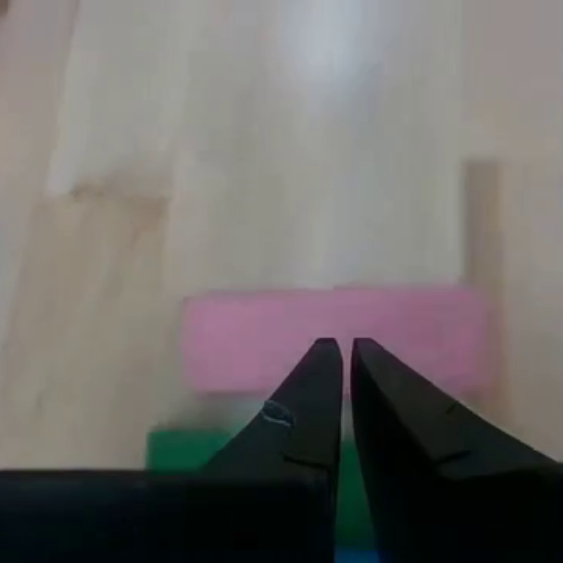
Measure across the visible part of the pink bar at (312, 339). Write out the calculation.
Actual size ≈ 8.5 cm
Edges: (182, 339), (485, 339)
Size in the image = 485 − 182 = 303 px
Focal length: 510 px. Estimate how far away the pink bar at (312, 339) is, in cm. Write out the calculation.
Depth = focal length × actual size / size in the image = 510 × 8.5 / 303 = 14.3 cm
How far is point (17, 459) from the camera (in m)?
0.145
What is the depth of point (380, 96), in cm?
15.8
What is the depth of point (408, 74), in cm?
15.8
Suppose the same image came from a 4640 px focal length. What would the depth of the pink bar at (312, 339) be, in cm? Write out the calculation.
Depth = focal length × actual size / size in the image = 4640 × 8.5 / 303 = 130.2 cm
